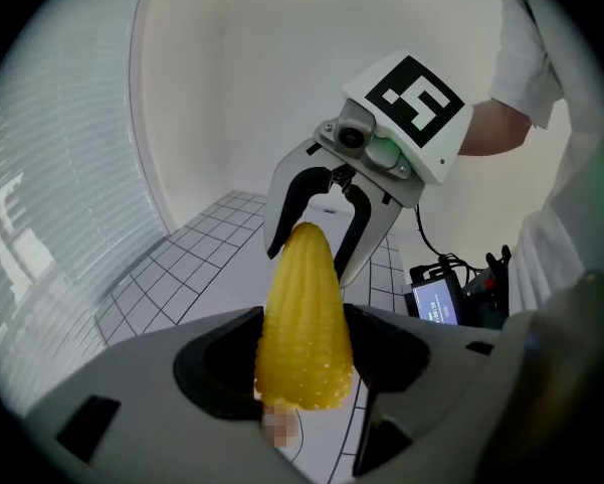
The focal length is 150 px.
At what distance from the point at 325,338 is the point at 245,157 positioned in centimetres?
55.3

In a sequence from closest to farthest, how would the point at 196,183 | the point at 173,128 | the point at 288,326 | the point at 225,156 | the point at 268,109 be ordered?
the point at 288,326 < the point at 173,128 < the point at 268,109 < the point at 196,183 < the point at 225,156

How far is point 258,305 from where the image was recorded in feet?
0.804

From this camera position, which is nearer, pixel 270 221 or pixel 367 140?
pixel 367 140

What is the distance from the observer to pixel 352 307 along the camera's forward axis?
0.090m

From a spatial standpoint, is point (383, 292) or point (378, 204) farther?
point (383, 292)

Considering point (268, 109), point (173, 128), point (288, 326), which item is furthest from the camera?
point (268, 109)

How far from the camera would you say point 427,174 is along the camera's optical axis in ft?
0.268

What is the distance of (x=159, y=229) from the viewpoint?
1.061 feet

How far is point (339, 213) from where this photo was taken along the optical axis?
453mm

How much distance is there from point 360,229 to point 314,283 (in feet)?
0.189

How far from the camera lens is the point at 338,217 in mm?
437

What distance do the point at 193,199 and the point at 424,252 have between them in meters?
0.735

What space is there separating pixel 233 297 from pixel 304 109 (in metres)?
0.485

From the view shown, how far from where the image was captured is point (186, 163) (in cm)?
33.2

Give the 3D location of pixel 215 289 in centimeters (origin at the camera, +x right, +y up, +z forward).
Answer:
(-16.0, -9.0, 25.5)

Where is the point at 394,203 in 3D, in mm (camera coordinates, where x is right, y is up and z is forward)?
(73, 29, 107)

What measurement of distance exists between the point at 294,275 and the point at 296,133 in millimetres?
438

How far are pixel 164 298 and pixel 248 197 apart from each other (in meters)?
0.405

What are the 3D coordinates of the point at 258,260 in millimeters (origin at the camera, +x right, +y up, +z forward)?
(-92, -39, 316)

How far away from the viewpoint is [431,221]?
38.6 cm

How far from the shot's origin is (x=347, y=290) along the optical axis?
0.895ft

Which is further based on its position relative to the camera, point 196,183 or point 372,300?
point 196,183
